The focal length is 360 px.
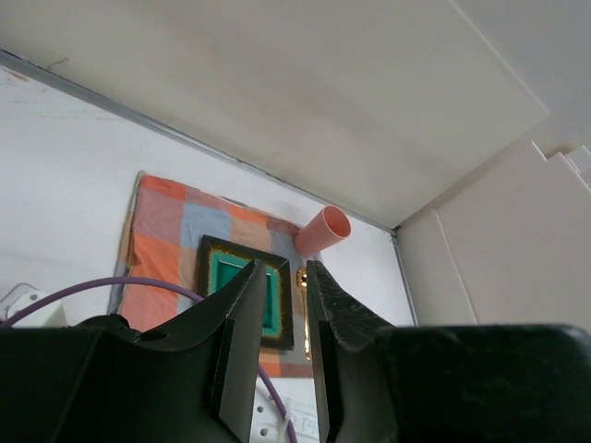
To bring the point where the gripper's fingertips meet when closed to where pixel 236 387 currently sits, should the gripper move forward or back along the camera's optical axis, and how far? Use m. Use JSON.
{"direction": "back", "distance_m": 0.060}

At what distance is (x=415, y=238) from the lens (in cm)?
119.3

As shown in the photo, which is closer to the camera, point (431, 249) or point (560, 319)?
point (560, 319)

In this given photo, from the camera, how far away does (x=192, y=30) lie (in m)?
0.668

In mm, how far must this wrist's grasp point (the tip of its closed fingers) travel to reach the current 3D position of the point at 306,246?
709

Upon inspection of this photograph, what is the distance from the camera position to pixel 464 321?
963mm

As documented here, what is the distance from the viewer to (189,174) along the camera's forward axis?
796 mm

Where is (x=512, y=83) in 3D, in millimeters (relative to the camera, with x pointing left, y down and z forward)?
(-495, -332, 827)

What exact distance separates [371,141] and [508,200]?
0.410 meters

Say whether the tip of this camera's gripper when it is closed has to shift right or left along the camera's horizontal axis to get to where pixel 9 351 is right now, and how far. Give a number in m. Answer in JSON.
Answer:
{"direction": "left", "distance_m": 0.021}

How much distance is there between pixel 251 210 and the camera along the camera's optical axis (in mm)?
833

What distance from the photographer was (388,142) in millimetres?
937

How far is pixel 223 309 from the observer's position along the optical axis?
3.58 inches

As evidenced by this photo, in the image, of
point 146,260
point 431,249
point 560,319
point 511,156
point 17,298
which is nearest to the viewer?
point 17,298

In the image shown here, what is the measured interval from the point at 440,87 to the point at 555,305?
55.7cm

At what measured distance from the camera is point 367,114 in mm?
859

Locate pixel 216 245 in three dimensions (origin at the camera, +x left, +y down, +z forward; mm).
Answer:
(163, 38, 722)

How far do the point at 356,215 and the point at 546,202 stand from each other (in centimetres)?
50.1

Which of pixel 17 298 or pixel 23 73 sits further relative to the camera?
pixel 23 73

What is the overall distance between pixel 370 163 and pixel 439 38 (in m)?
0.352

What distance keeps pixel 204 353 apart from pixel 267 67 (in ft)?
2.510

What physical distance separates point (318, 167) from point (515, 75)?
19.94 inches

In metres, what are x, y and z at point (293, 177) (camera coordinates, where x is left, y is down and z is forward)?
(0.014, -0.137, 1.011)

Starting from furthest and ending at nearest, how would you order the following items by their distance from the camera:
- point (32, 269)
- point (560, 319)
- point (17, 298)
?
point (560, 319)
point (32, 269)
point (17, 298)

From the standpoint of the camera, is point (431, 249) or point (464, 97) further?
point (431, 249)

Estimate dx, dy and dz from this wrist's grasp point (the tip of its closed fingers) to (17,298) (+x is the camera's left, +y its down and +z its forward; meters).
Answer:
(0.266, 0.053, 0.196)

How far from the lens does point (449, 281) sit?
1.040 meters
